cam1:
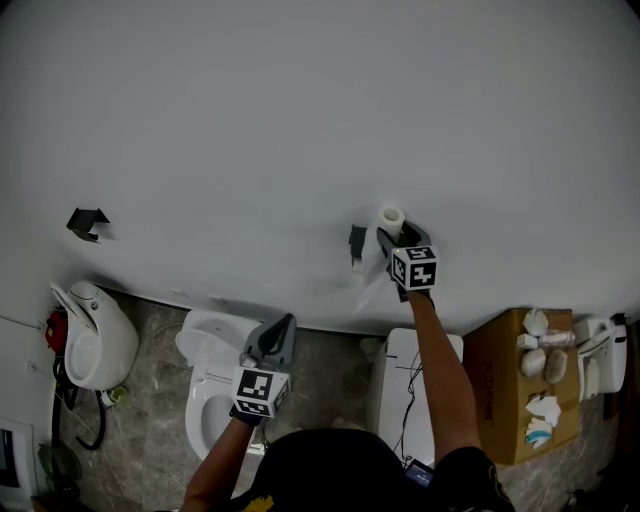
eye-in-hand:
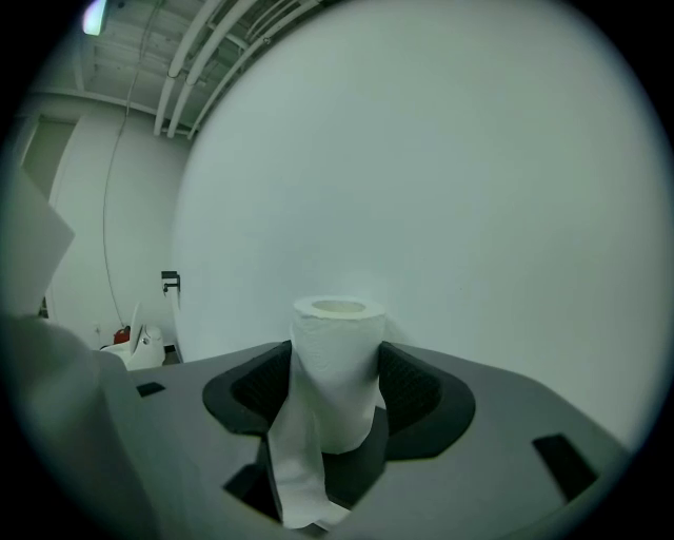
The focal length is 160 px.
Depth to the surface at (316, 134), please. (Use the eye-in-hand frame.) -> 0.156 m
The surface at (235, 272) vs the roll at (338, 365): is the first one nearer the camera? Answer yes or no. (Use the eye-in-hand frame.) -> no
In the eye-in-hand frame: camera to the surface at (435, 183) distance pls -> 0.099 m
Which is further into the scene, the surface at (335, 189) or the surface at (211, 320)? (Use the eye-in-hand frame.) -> the surface at (211, 320)
